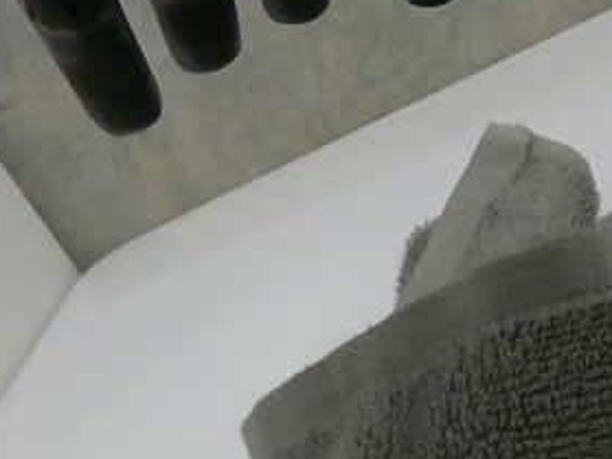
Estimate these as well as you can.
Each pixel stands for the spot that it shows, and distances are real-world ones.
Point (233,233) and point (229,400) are 26 centimeters apart.
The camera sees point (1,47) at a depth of 72 centimeters.
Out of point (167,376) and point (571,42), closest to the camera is point (167,376).
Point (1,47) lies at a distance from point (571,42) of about 43 centimeters.
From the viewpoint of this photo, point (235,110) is 73 centimeters away.
